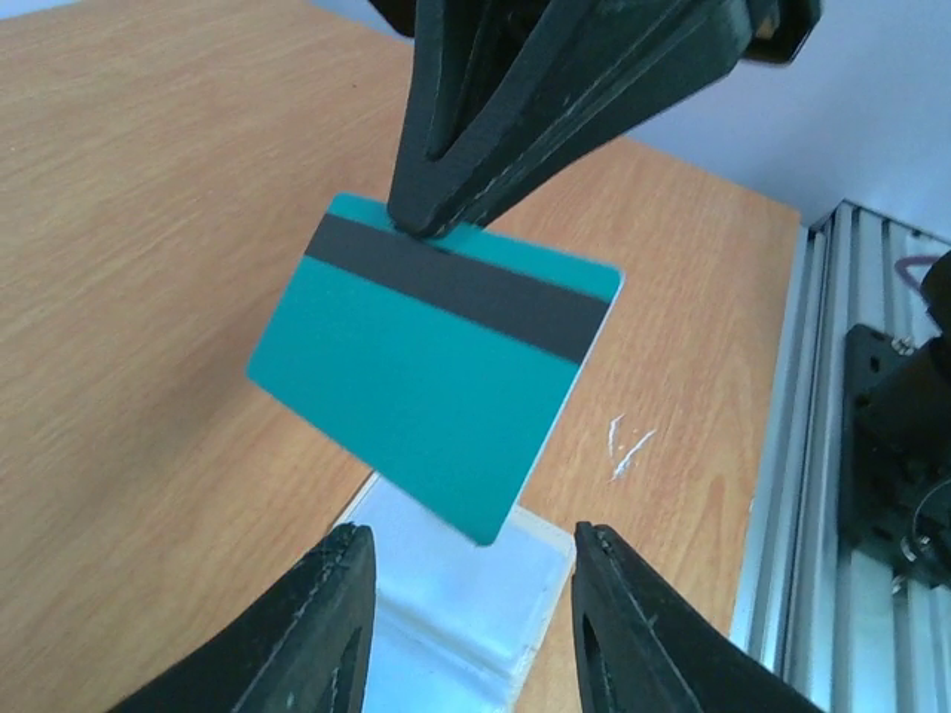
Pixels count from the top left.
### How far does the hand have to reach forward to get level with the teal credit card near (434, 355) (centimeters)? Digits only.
3.2

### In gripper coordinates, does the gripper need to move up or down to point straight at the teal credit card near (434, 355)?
up

